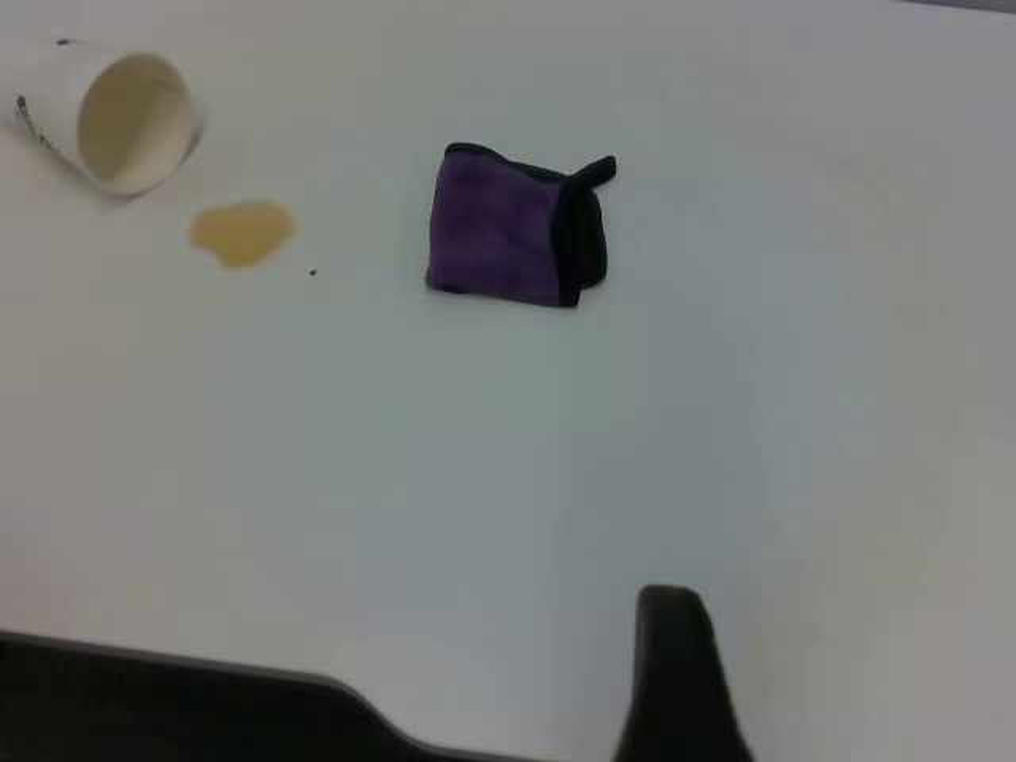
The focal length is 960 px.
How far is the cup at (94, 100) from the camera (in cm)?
57.4
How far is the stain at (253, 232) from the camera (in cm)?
59.7
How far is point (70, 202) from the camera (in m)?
0.626
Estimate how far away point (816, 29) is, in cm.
73.2
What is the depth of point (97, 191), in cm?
63.3
